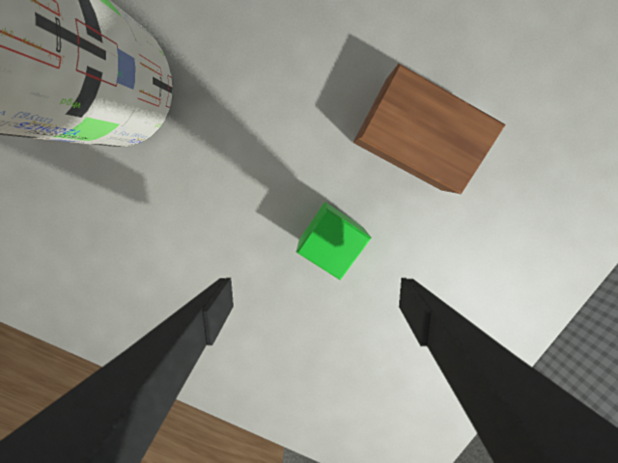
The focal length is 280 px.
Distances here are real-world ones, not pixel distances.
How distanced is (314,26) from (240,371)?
21.4cm

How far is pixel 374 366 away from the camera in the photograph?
0.619ft

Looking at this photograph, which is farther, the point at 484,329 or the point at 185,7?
the point at 484,329

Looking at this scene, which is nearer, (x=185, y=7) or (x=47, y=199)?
(x=185, y=7)

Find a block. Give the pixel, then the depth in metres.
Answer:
(332,241), 0.141 metres

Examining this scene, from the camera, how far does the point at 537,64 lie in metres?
0.146

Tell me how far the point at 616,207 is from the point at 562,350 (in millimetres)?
308

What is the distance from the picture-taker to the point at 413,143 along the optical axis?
0.132 m

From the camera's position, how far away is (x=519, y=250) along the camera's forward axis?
0.551ft

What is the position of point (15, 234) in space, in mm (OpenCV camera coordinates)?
(-183, 2, 176)

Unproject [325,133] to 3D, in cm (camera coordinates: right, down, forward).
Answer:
(0.9, -5.5, 15.7)

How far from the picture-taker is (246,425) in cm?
20.3

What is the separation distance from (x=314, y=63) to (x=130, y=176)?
123mm

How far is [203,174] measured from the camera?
0.164m

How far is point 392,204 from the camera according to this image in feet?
0.538

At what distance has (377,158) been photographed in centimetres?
15.9

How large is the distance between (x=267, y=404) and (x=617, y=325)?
1.336ft

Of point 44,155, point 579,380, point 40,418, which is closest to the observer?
point 40,418
